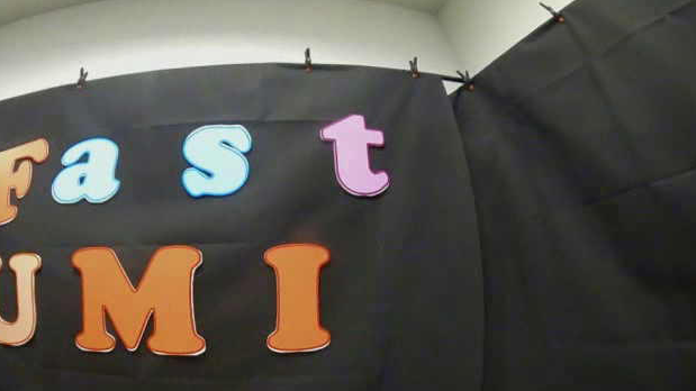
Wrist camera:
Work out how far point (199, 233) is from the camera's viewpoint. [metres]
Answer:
Around 0.827 m
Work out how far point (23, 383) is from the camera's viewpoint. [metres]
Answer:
Around 0.541 m
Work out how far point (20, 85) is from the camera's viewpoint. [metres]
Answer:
Around 1.194 m
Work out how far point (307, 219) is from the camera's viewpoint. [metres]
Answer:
Around 0.914 m
